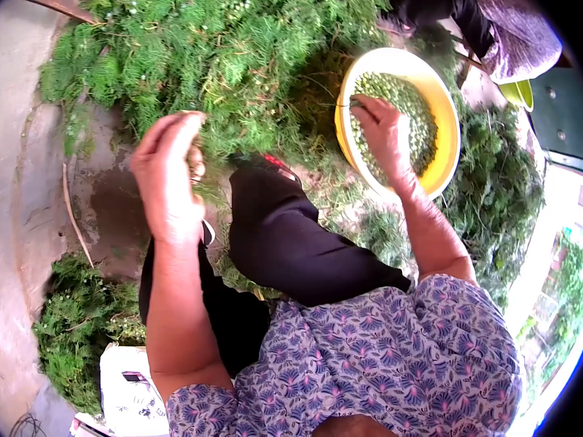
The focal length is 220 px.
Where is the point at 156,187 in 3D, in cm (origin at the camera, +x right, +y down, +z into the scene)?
(-11.0, -2.6, 15.8)

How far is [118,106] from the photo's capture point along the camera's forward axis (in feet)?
1.59

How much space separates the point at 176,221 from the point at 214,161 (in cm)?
43.1

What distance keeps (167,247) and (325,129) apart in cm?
57.9

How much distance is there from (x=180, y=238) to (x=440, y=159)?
788 millimetres

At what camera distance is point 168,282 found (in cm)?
18.6

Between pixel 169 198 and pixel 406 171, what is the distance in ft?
0.94

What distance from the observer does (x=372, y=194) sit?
739 mm

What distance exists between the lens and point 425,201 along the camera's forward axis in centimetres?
28.5

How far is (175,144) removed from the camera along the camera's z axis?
0.16 metres

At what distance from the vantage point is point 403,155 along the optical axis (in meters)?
0.27

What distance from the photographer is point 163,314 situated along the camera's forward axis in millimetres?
191

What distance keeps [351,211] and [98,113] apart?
0.95 meters

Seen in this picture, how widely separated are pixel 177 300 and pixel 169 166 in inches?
5.11

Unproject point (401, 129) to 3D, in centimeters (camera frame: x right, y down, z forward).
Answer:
(14.8, -11.4, 25.3)

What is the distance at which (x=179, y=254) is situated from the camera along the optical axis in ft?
0.61

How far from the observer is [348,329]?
0.23 meters

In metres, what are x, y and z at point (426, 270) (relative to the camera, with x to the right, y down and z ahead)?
(0.220, 0.082, 0.308)
